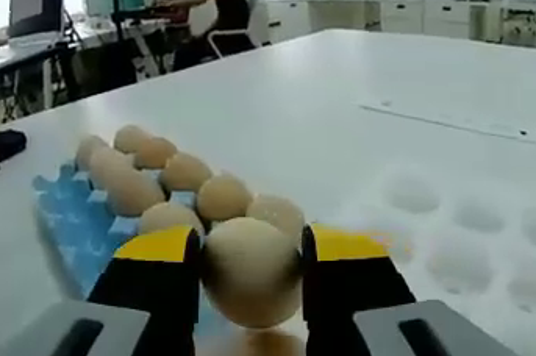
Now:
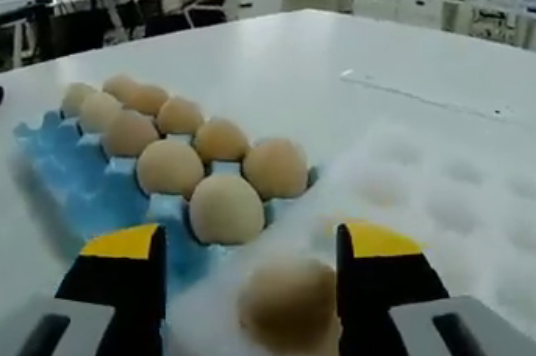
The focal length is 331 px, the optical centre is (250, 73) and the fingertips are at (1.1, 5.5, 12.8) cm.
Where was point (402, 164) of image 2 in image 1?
[414, 206]
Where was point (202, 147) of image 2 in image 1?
[203, 207]
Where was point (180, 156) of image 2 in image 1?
[180, 219]
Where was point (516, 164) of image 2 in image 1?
out of view
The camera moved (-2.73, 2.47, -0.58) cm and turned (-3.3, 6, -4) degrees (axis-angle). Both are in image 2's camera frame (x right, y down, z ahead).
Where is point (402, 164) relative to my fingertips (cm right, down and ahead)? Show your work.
Same point in image 1: (414, 206)
Lens distortion: too large to triangulate
Depth by eye ≈ 21.0 cm
Right of the camera ≈ 10.7 cm
Down from the camera ≈ 6.4 cm
From the fingertips = (right, down, depth) − fingertips = (10.7, 6.4, 21.0) − (1.1, 5.5, 12.8) = (9.6, 0.9, 8.2) cm
Would the fingertips close on that exact spot? no
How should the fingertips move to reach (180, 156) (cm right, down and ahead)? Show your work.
Same point in image 1: (180, 219)
Lens distortion: too large to triangulate
Depth by eye ≈ 18.4 cm
Right of the camera ≈ -4.1 cm
Down from the camera ≈ 4.8 cm
From the fingertips = (right, down, depth) − fingertips = (-4.1, 4.8, 18.4) − (1.1, 5.5, 12.8) = (-5.2, -0.7, 5.6) cm
Would the fingertips close on that exact spot? no
